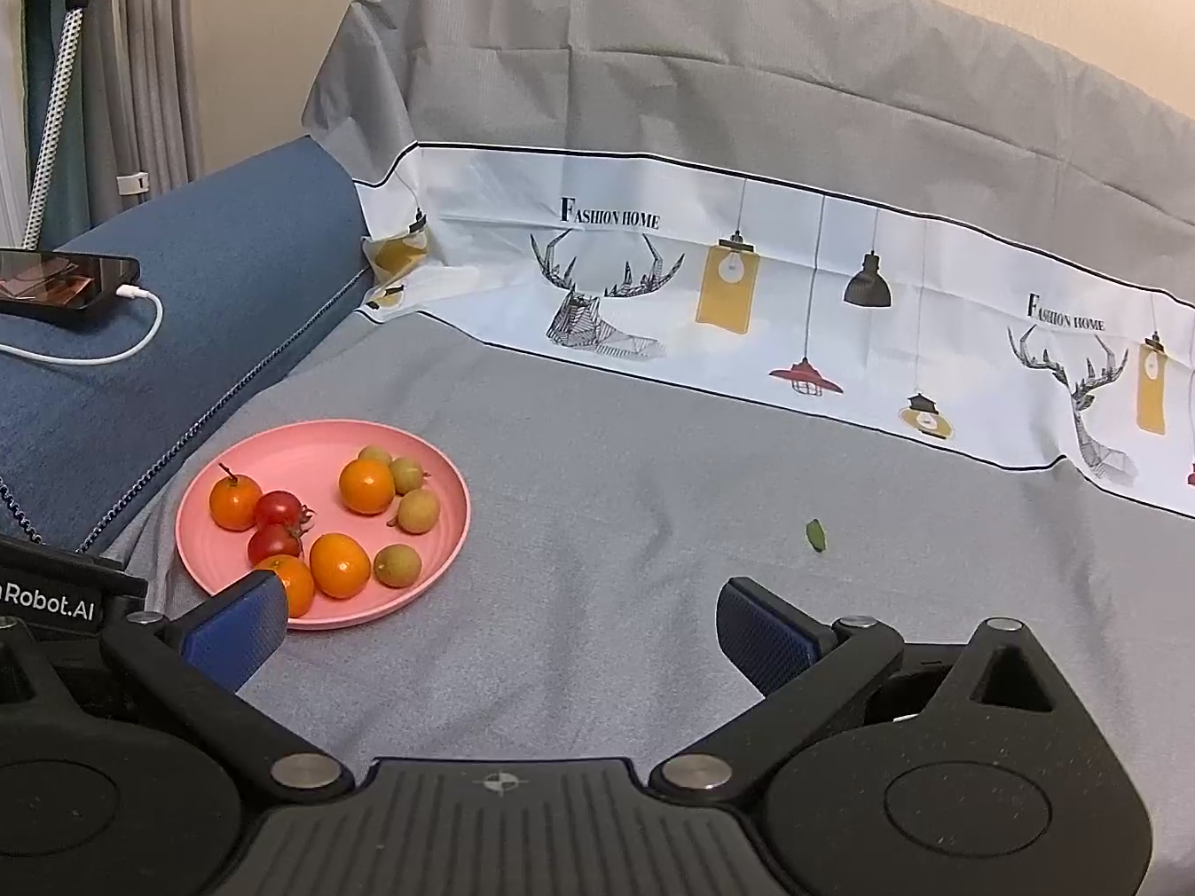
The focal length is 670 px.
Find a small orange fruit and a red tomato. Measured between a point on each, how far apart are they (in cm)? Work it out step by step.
Small orange fruit: pixel (339, 563), depth ≈ 38.1 cm
Red tomato: pixel (279, 507), depth ≈ 41.4 cm
Offset in the image plane ≈ 5.6 cm
Depth offset = 41.4 − 38.1 = 3.3 cm
Distance = √(offset in the image plane² + depth offset²) = √(5.6² + 3.3²) = 6.5 cm
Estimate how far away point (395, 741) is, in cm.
31.6
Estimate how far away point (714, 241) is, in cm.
71.3
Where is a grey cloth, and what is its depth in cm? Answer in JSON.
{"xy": [620, 499], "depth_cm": 49.0}
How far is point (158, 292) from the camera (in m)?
0.430
